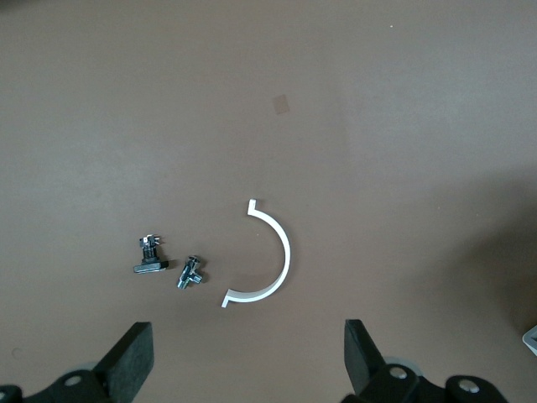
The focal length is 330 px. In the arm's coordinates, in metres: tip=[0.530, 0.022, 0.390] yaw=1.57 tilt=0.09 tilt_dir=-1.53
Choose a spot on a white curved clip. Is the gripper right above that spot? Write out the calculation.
White curved clip: pixel (233, 295)
Spot straight below the gripper: (286, 219)
Error right in the picture ≈ -0.096 m
Error up in the picture ≈ -0.132 m
Picture right, in the arm's axes = (cos(yaw), sin(yaw)) = (cos(1.57), sin(1.57)) = (0.001, 1.000)
Picture up, in the arm's axes = (-sin(yaw), cos(yaw)) = (-1.000, 0.001)
Move = error right × picture right + error up × picture up = -0.096 × (0.001, 1.000) + (-0.132) × (-1.000, 0.001) = (0.132, -0.096) m
Goal = tip + move = (0.530, 0.022) + (0.132, -0.096) = (0.662, -0.074) m
Distance to move = √(0.132² + (-0.096)²) = 0.163 m
Lined up (within 0.02 m)? 0.163 ≥ 0.02, so no
